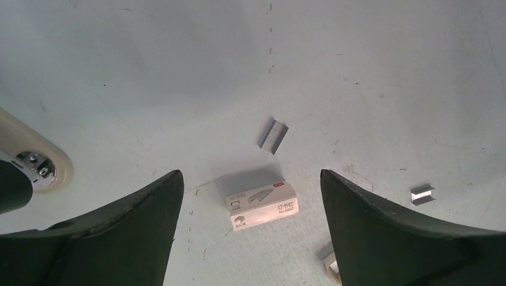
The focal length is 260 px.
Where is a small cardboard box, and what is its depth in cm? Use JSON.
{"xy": [264, 204], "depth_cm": 19.6}
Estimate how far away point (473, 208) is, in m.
0.270
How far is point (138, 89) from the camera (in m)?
0.189
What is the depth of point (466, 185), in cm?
26.1
